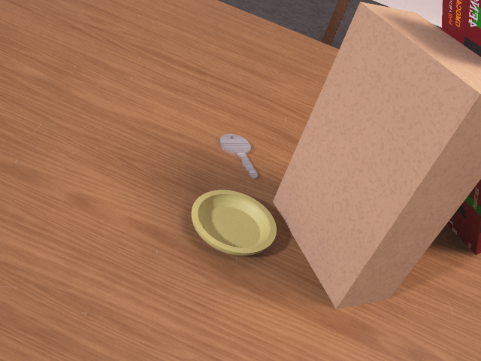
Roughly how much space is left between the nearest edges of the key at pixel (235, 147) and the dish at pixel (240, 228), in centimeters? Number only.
3.4
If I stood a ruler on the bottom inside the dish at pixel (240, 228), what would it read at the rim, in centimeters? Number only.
0.7
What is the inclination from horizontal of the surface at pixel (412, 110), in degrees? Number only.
90
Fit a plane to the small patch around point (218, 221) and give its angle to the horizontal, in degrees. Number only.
0
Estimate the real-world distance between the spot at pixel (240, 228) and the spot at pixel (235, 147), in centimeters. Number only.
9.2
